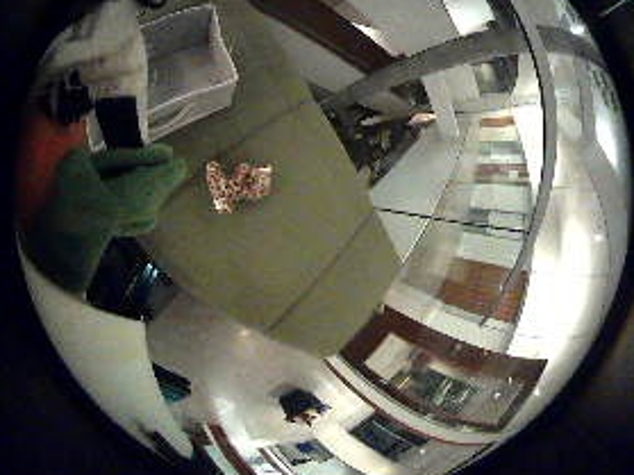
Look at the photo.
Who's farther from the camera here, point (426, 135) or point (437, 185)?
point (426, 135)

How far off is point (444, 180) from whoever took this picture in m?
2.71

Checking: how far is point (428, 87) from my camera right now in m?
2.74

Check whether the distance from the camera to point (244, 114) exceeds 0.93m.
no

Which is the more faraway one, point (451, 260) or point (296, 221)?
point (451, 260)

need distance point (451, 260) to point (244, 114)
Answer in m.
2.72

